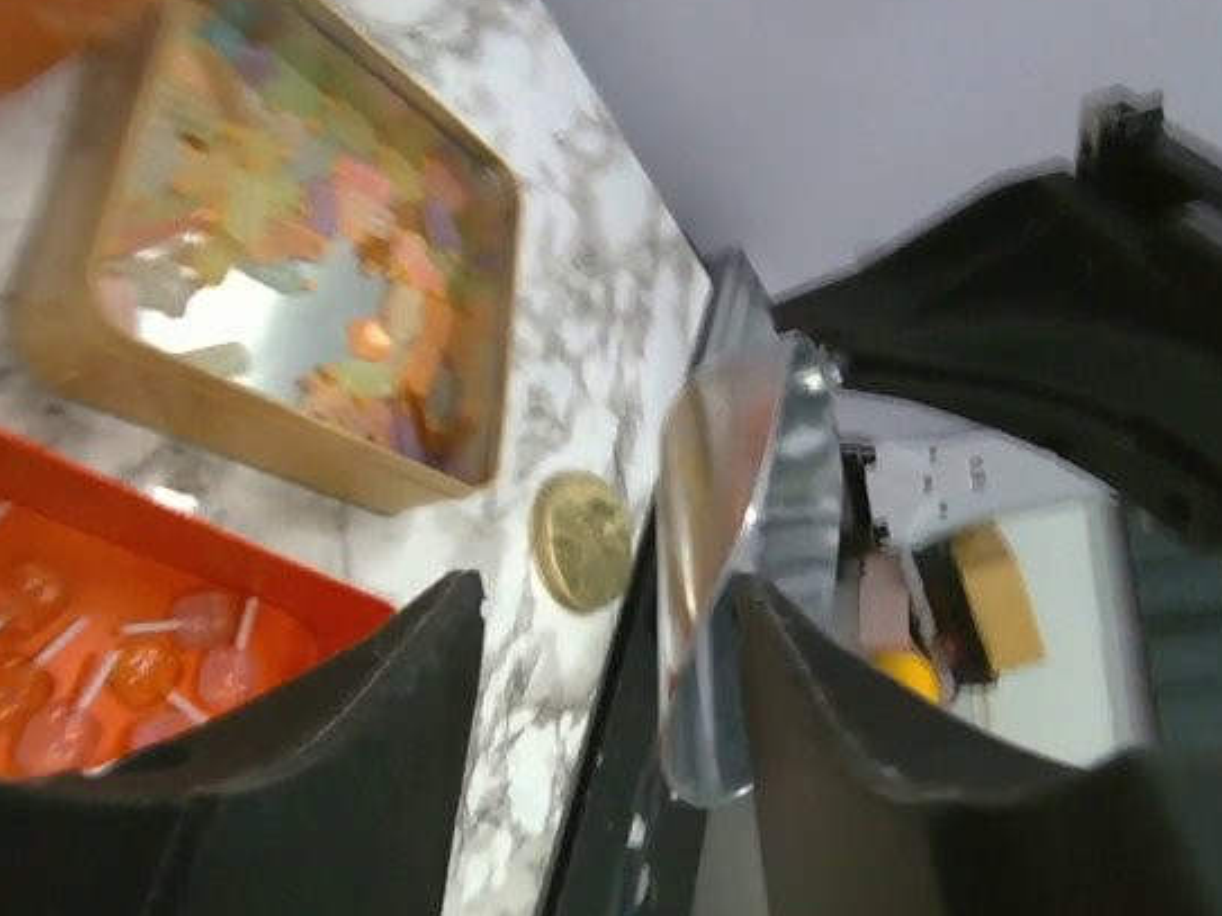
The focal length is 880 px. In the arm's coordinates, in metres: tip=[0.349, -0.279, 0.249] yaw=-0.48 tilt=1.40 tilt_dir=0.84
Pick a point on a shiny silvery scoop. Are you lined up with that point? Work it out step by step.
Shiny silvery scoop: at (748, 494)
Spot straight below the gripper: (39, 703)
Offset right in the image: about 0.025 m
Offset up in the image: about 0.023 m
Image right, in the arm's axes = (cos(yaw), sin(yaw)) = (cos(-0.48), sin(-0.48)) = (0.887, -0.462)
Image up, in the arm's axes = (-sin(yaw), cos(yaw)) = (0.462, 0.887)
Move = offset right * image right + offset up * image up = 0.025 * (0.887, -0.462) + 0.023 * (0.462, 0.887) = (0.033, 0.009) m
Target = tip + move = (0.349, -0.279) + (0.033, 0.009) = (0.382, -0.270) m
Length of the move = sqrt(0.033^2 + 0.009^2) = 0.034 m
Lined up (within 0.02 m)? 0.034 >= 0.02, so no
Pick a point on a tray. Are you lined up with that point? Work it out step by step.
Tray: at (268, 273)
Spot straight below the gripper: (39, 703)
Offset right in the image: about 0.042 m
Offset up in the image: about 0.182 m
Image right, in the arm's axes = (cos(yaw), sin(yaw)) = (cos(-0.48), sin(-0.48)) = (0.887, -0.462)
Image up, in the arm's axes = (-sin(yaw), cos(yaw)) = (0.462, 0.887)
Move = offset right * image right + offset up * image up = 0.042 * (0.887, -0.462) + 0.182 * (0.462, 0.887) = (0.121, 0.142) m
Target = tip + move = (0.349, -0.279) + (0.121, 0.142) = (0.470, -0.137) m
Length of the move = sqrt(0.121^2 + 0.142^2) = 0.187 m
Lined up (within 0.02 m)? 0.187 >= 0.02, so no
